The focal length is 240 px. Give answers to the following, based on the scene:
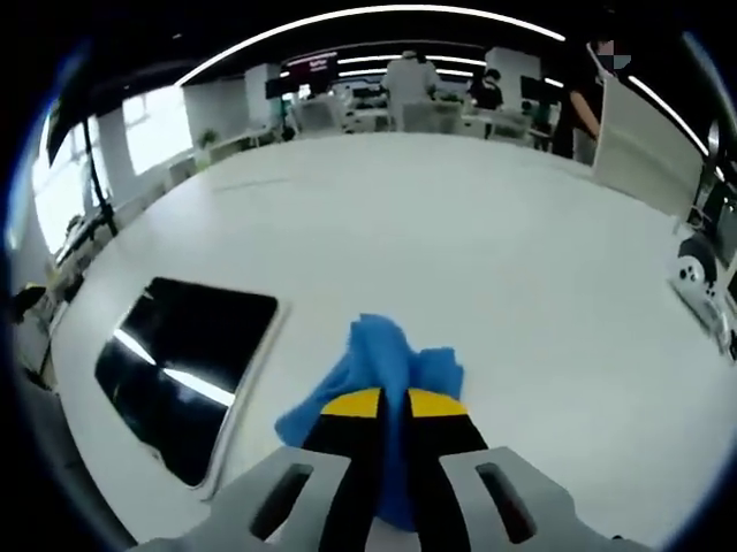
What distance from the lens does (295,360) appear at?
0.14 meters

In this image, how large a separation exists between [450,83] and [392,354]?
644.9cm

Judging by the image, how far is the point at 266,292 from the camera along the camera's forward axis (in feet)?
0.62

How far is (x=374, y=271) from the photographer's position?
0.670ft

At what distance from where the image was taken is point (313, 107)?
158.7cm

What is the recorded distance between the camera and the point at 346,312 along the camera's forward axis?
0.17 metres

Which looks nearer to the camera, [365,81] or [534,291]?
[534,291]

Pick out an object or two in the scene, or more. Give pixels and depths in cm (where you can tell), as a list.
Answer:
- mirror (179,372)
- blue cleaning cloth (380,375): 11.1 cm

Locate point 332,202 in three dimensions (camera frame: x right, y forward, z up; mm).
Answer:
(-69, 318, 109)

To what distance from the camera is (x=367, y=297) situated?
0.18 metres

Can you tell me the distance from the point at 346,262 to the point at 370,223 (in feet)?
0.24

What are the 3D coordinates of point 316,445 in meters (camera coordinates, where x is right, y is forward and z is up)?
(-0.021, 0.061, -0.051)

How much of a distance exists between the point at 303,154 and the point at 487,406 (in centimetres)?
73.9

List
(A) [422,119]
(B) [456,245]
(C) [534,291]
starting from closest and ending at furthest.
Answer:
(C) [534,291]
(B) [456,245]
(A) [422,119]

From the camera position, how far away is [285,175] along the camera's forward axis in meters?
0.46

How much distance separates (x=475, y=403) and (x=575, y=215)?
37.1 cm

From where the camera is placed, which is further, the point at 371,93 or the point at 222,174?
the point at 371,93

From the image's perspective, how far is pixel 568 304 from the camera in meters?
0.17
